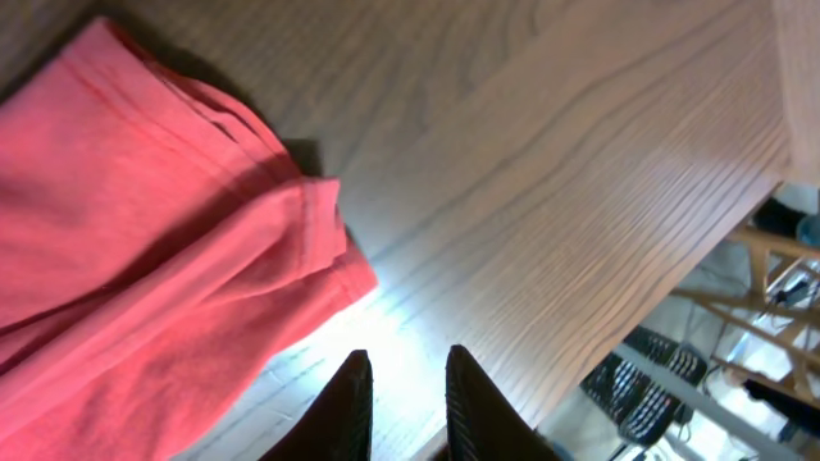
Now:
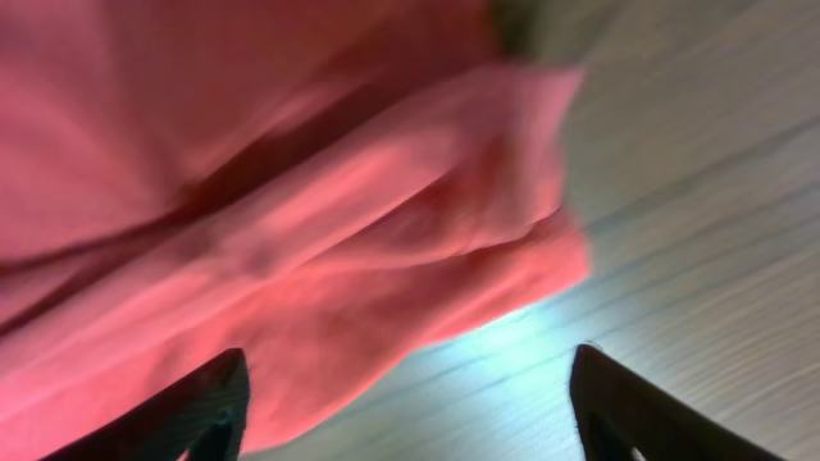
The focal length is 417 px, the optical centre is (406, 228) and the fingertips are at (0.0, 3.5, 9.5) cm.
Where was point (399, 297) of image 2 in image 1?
[264, 314]
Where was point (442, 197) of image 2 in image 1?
[278, 251]
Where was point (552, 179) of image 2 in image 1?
[340, 231]
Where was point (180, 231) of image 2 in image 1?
[120, 291]
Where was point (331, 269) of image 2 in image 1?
[218, 303]
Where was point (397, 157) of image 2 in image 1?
[251, 231]
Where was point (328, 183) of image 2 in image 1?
[211, 253]
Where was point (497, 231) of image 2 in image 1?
[315, 264]
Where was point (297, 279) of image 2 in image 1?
[197, 313]
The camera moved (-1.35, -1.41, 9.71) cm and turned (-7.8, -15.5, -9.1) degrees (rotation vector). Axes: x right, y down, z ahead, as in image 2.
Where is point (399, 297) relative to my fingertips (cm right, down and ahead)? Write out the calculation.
Same point in image 1: (264, 314)
Lens distortion: small
With the camera's turn undone = (264, 314) rotated by (7.8, 15.5, 9.1) degrees = (376, 240)
Shift in y = 240 − 297 = -57 px
Pixels from centre = 240 − 228 = 12 px
Depth = (focal length × move down − pixels from centre × move ahead) / shift = (417 × (-1.41) − 12 × 9.71) / (-57) = (-587.97 − 116.52) / (-57) = -704.49 / (-57) = 12.4 cm
Right of the camera = (x − centre x) × depth / focal length = (399 − 406) × 12.4 / 417 = -0.2 cm
Down from the camera = (y − centre y) × depth / focal length = (297 − 228) × 12.4 / 417 = 2.1 cm
From the fingertips = (right, down, depth) − fingertips = (-0.2, 2.1, 12.4) − (0.0, 3.5, 9.5) = (-0.2, -1.4, 2.9) cm
Between the fingers? no
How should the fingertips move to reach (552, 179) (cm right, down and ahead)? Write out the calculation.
Same point in image 1: (340, 231)
Lens distortion: small
With the camera's turn undone = (340, 231) rotated by (7.8, 15.5, 9.1) degrees = (458, 172)
Shift in x = 458 − 552 = -94 px
Pixels from centre = 458 − 406 = 52 px
Depth = (focal length × move right − pixels from centre × move ahead) / shift = (417 × (-1.35) − 52 × 9.71) / (-94) = (-562.95 − 504.92) / (-94) = -1067.87 / (-94) = 11.4 cm
Right of the camera = (x − centre x) × depth / focal length = (552 − 406) × 11.4 / 417 = 4.0 cm
Down from the camera = (y − centre y) × depth / focal length = (179 − 228) × 11.4 / 417 = -1.3 cm
From the fingertips = (right, down, depth) − fingertips = (4.0, -1.3, 11.4) − (0.0, 3.5, 9.5) = (4.0, -4.8, 1.9) cm
Between the fingers? no
